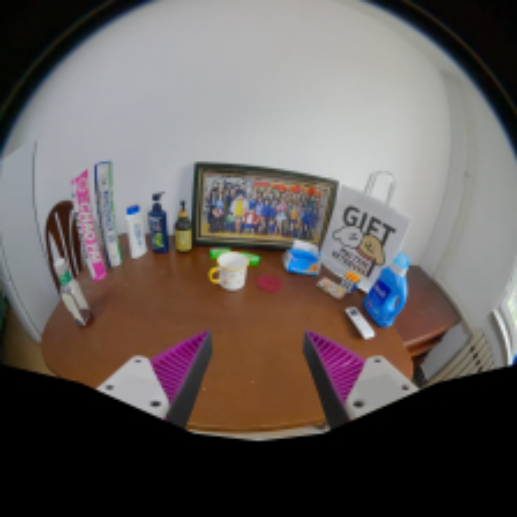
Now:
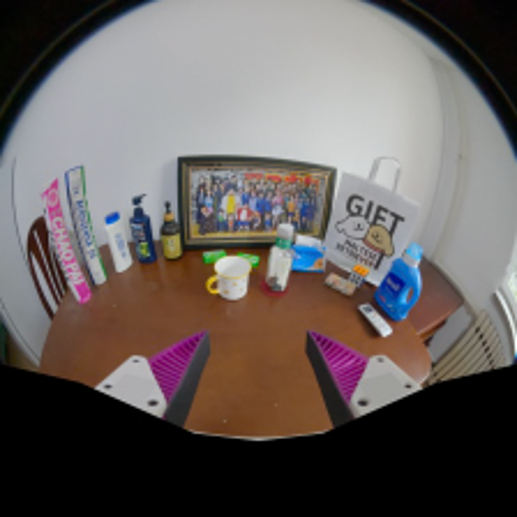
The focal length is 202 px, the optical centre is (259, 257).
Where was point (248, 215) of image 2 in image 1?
[253, 219]
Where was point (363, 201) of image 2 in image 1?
[358, 213]
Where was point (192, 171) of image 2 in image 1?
[207, 176]
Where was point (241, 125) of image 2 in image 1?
[253, 138]
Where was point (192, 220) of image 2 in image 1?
[204, 219]
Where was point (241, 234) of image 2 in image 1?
[246, 235]
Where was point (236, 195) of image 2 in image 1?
[244, 200]
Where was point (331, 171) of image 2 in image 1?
[333, 185]
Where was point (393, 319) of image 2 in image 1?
[378, 325]
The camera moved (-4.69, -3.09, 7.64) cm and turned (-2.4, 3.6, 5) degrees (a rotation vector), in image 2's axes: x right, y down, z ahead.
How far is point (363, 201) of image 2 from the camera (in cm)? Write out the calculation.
Same point in image 1: (358, 213)
Lens distortion: too large to triangulate
Depth ≈ 59.6 cm
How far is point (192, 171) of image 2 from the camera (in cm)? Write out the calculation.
Same point in image 1: (207, 176)
Lens distortion: too large to triangulate
Depth ≈ 62.0 cm
